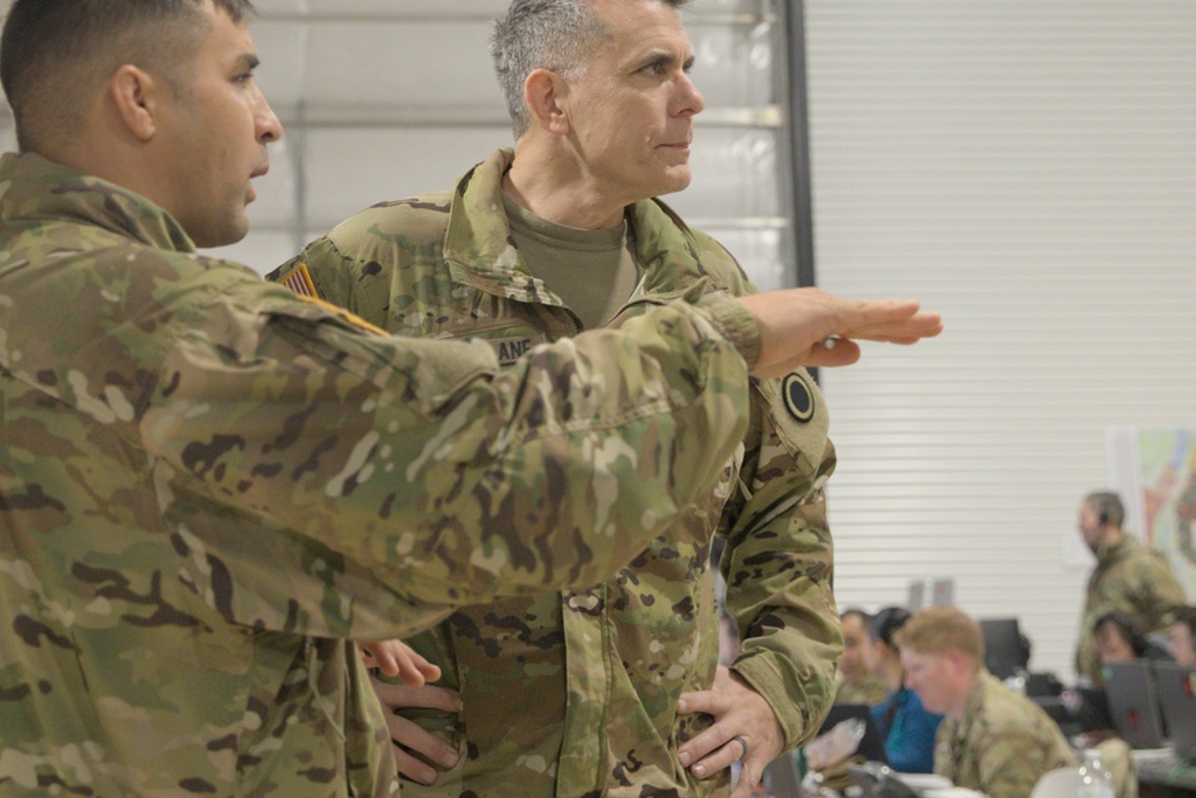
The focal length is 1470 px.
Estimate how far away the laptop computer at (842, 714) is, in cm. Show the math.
Endpoints: (816, 735), (882, 735)
Real size: about 23.5 cm
Size in pixels = 882 - 816 = 66 px
Distance from the camera = focal length * real size / size in pixels = 1470 * 23.5 / 66 = 523.4 cm
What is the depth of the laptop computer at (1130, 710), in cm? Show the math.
Endpoints: (1125, 662), (1142, 748)
Real size: about 37.1 cm
Size in pixels = sqrt((1142 - 1125)^2 + (748 - 662)^2) = 88 px
Distance from the camera = focal length * real size / size in pixels = 1470 * 37.1 / 88 = 619.7 cm
